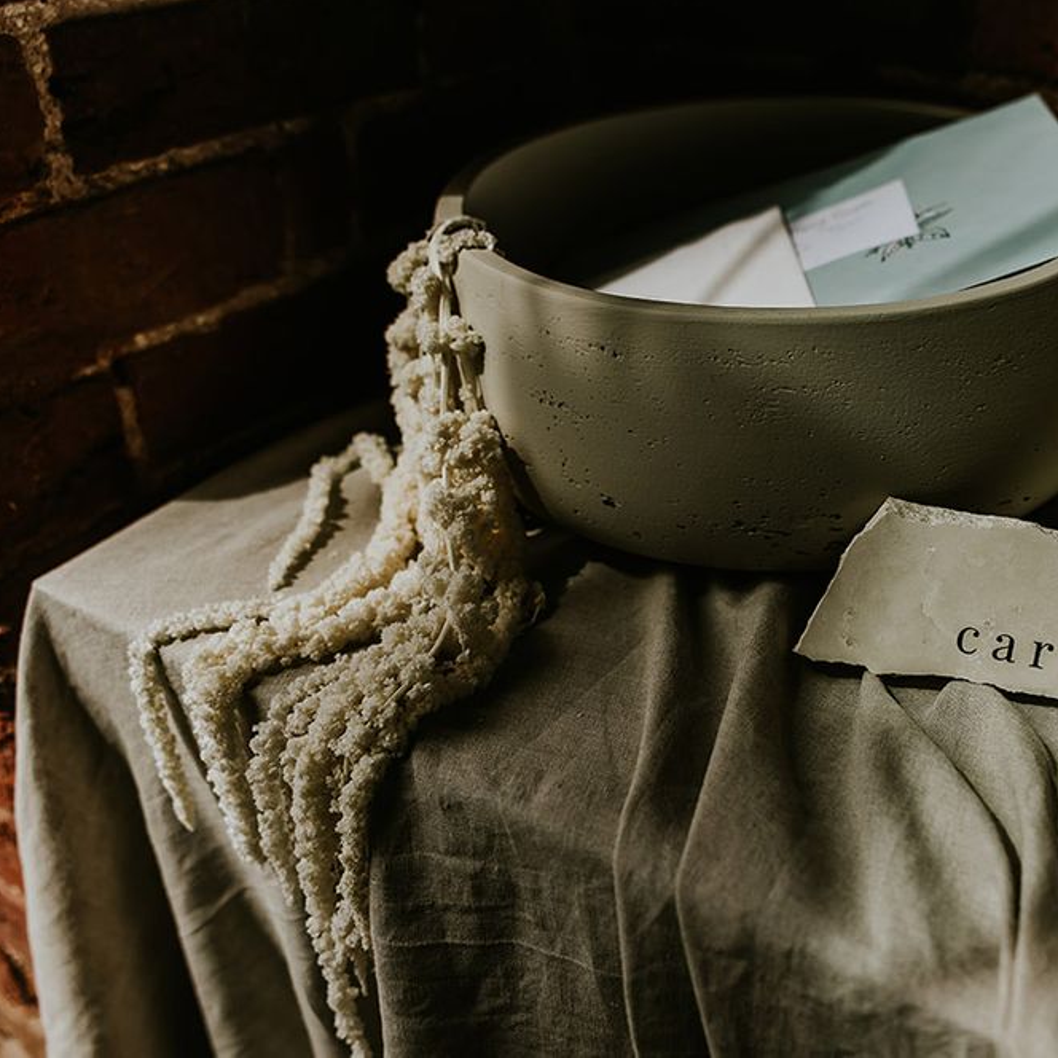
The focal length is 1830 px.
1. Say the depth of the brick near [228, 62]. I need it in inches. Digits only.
39.9
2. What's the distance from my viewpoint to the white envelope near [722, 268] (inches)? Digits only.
39.1
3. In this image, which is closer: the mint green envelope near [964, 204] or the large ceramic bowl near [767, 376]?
large ceramic bowl
